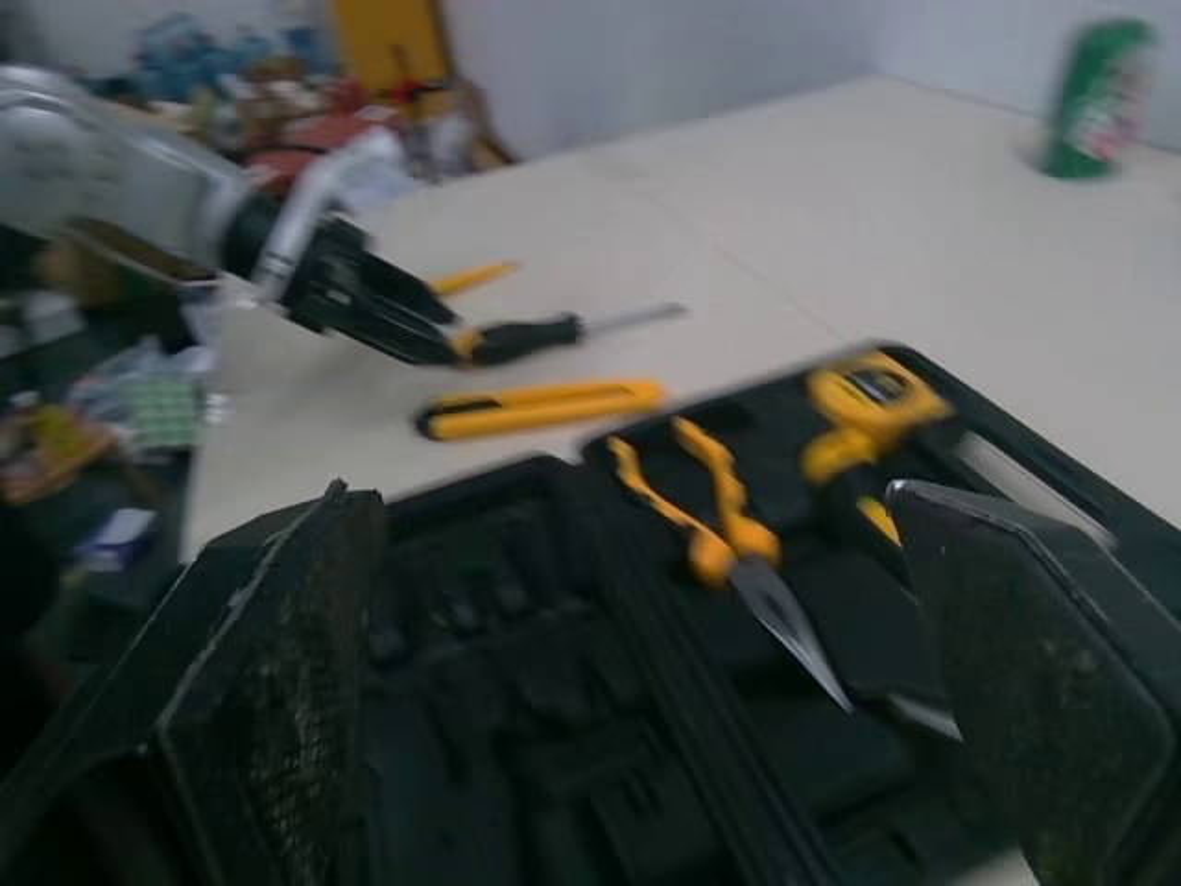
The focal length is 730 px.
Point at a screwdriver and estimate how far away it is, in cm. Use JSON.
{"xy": [489, 346], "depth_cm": 45.8}
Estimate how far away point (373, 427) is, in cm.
42.8
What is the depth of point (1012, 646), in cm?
7.1
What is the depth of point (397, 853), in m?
0.22
